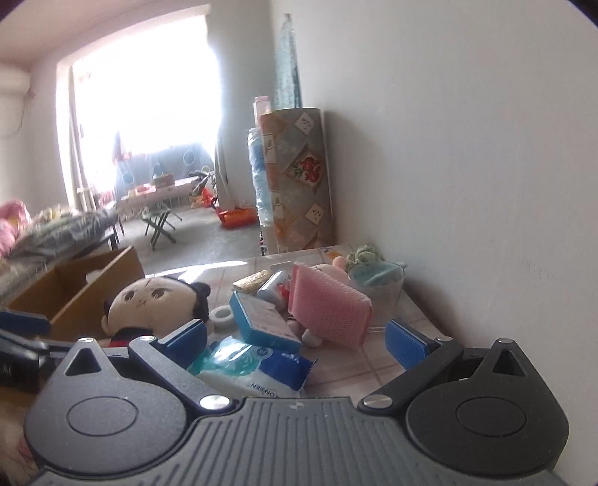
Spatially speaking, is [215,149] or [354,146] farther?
[215,149]

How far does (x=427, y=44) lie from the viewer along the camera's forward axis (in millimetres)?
249

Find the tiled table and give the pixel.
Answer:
(355, 366)

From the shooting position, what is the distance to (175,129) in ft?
10.770

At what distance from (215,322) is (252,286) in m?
0.093

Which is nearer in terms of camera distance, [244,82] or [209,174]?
[244,82]

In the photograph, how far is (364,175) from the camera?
591mm

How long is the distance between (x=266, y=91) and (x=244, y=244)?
4.851ft

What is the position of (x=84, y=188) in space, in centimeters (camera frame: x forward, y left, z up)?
(244.8, 244.9, 75.6)

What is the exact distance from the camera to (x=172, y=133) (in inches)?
130.51

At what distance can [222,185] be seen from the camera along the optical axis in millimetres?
2577

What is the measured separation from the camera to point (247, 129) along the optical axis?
2.393 meters

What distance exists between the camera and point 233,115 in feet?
7.709

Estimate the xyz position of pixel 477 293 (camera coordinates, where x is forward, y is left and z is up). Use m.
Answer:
(0.271, -0.206, -0.044)

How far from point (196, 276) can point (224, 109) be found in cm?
230.3

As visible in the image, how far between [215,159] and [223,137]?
23.2 centimetres

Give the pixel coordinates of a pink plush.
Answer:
(329,271)

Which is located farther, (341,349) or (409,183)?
(409,183)

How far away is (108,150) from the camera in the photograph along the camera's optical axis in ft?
9.830
